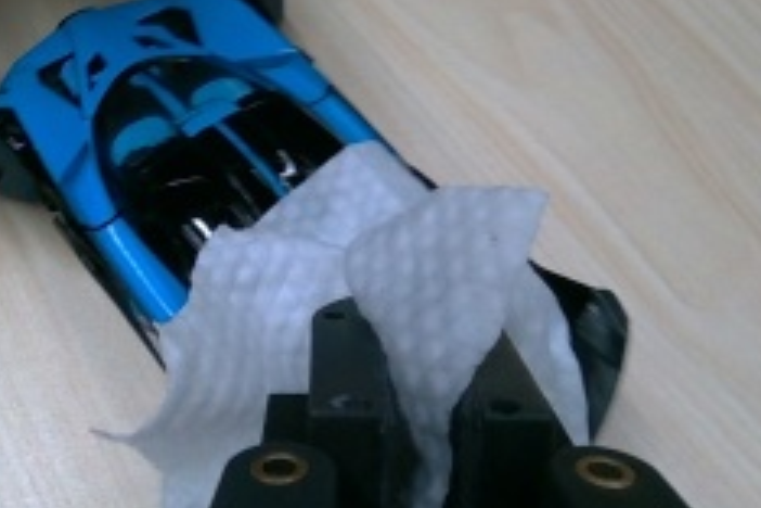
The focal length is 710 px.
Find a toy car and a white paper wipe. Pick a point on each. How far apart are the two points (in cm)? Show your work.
Toy car: pixel (167, 115), depth ≈ 14.9 cm
White paper wipe: pixel (440, 310), depth ≈ 8.4 cm
Gap in the image plane ≈ 6.2 cm
Depth gap = 14.9 - 8.4 = 6.5 cm
Total distance = sqrt(gap in the image plane^2 + depth gap^2) = sqrt(6.2^2 + 6.5^2) = 9.0 cm
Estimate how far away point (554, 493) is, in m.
0.07
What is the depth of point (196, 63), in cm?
15.5
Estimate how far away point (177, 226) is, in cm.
14.1
